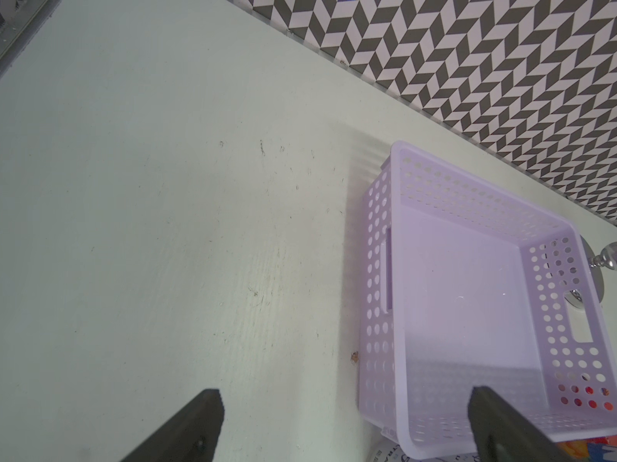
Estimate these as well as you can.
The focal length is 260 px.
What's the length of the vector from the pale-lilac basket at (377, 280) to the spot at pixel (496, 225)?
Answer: ~242 mm
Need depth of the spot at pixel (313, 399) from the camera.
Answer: ~227 mm
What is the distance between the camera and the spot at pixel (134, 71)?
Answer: ~285 mm
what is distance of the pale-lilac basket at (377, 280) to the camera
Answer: ~246 mm
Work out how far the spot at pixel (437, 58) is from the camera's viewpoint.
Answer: ~389 mm
